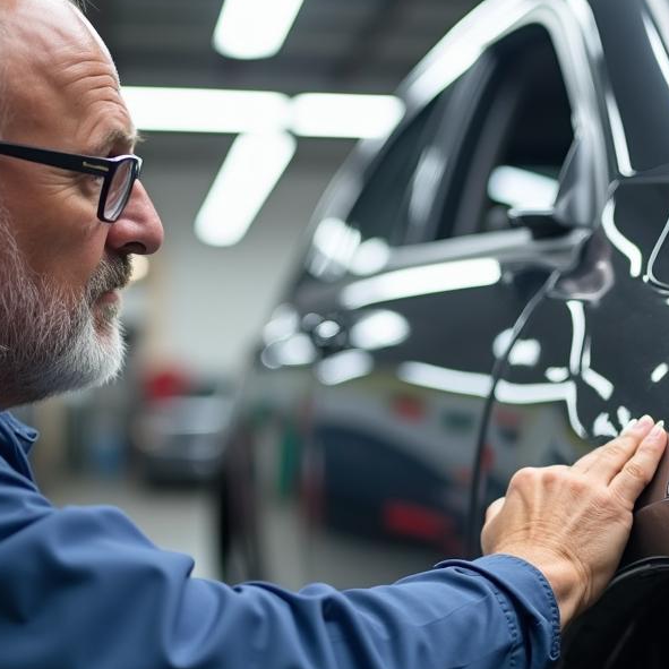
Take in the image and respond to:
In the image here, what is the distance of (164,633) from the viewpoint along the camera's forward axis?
2.81 feet

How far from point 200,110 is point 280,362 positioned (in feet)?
27.8

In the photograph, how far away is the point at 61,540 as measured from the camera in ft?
2.84

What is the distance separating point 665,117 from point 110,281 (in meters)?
0.64

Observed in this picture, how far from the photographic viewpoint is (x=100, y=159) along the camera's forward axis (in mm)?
1164

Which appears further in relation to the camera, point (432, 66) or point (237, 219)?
point (237, 219)

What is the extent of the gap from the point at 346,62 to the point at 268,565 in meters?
9.15

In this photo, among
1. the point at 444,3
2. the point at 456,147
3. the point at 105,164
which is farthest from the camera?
the point at 444,3

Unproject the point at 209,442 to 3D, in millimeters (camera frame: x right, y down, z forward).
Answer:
(-1175, 1014, 12111)

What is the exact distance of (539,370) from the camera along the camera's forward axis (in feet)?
4.54

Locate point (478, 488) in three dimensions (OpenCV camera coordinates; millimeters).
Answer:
(165, 177, 1483)

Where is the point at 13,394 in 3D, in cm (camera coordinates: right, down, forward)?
(-32, 6, 127)

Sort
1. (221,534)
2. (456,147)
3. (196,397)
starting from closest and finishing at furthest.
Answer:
(456,147) → (221,534) → (196,397)

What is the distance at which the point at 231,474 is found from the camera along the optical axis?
3.31 meters

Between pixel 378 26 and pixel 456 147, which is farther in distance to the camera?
pixel 378 26

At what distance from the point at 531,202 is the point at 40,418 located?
11795 millimetres

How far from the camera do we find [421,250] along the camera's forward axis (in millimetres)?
2168

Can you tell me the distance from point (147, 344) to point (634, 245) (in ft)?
49.2

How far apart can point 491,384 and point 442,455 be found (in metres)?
0.17

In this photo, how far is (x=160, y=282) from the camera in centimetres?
1628

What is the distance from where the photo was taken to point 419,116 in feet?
8.65

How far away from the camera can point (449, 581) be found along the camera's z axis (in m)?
1.05

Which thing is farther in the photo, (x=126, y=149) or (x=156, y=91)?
(x=156, y=91)
